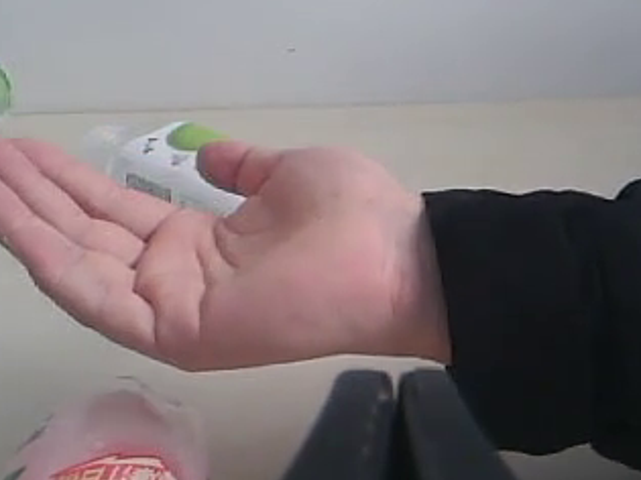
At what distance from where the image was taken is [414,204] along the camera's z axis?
313mm

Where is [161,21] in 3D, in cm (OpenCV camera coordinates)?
(-10.7, -14.9, 68.1)

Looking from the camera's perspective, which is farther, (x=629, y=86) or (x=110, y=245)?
(x=629, y=86)

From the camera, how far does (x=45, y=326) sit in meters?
0.512

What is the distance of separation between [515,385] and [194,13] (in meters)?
0.451

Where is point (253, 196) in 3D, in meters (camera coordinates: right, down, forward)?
(-0.022, -0.014, 0.326)

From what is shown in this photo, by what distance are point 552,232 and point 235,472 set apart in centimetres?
18.3

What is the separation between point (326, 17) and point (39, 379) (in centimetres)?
31.3

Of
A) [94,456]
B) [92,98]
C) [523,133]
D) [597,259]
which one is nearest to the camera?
[597,259]

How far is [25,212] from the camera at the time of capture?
32.6 centimetres

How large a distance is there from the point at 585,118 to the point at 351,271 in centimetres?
41.1

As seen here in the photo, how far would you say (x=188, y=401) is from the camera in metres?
0.455

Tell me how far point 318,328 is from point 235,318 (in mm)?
25

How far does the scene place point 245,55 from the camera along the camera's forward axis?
27.14 inches

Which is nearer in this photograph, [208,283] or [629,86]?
[208,283]

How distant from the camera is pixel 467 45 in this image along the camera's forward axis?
0.668m

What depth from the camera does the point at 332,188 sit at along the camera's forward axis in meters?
0.307

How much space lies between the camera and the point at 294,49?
0.683m

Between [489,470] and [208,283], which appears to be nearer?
[489,470]

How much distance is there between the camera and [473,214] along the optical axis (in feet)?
1.008

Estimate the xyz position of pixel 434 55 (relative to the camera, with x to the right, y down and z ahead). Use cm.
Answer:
(7.8, -12.6, 67.5)

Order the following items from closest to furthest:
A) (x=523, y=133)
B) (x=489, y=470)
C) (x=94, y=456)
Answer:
(x=489, y=470)
(x=94, y=456)
(x=523, y=133)

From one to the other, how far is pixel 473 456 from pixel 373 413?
1.3 cm
